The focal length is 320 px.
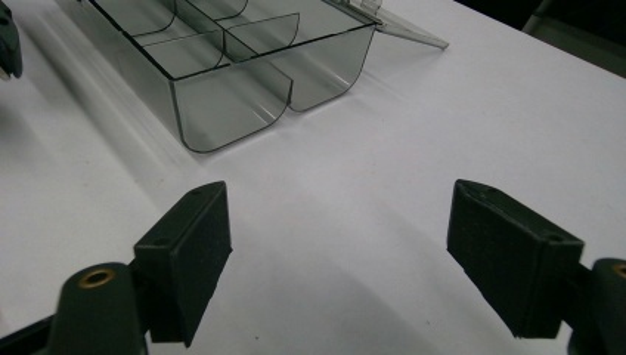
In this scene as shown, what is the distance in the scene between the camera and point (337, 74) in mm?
185

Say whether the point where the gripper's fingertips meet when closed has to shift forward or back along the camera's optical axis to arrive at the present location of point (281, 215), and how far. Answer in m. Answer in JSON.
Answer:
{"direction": "forward", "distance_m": 0.027}

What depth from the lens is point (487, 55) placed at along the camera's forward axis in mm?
288

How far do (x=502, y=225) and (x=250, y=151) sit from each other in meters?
0.118

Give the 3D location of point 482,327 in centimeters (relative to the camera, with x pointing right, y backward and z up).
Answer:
(6.4, -12.1, -5.7)

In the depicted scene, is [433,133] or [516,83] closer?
[433,133]

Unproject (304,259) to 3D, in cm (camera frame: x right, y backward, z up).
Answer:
(-0.3, -12.7, -3.3)

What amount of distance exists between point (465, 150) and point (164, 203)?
166mm

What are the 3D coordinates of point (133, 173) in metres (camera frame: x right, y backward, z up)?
(-0.079, -0.141, 0.002)

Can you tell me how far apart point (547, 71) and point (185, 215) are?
0.335 meters

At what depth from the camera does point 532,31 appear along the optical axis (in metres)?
1.380

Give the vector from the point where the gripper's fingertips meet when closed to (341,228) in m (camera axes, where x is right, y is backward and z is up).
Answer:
(0.004, -0.028, -0.016)

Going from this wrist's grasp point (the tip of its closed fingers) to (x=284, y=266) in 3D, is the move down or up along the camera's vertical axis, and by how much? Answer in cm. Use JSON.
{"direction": "down", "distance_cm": 2.8}

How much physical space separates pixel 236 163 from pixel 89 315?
108 millimetres

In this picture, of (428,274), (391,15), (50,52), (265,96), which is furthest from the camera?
(391,15)

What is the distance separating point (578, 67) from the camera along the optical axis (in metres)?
0.302

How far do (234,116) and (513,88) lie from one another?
0.225m

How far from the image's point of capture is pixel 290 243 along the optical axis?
131 millimetres

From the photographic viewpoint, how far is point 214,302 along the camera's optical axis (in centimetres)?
11.1

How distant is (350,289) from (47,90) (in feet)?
0.597

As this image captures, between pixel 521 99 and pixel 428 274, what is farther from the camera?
pixel 521 99

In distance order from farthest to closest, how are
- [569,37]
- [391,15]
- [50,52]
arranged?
[569,37], [391,15], [50,52]

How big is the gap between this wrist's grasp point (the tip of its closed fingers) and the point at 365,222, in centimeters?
3.8

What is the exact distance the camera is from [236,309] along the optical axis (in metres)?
0.111

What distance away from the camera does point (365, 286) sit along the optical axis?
12.4 cm

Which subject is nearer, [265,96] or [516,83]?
[265,96]

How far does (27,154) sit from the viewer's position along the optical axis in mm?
139
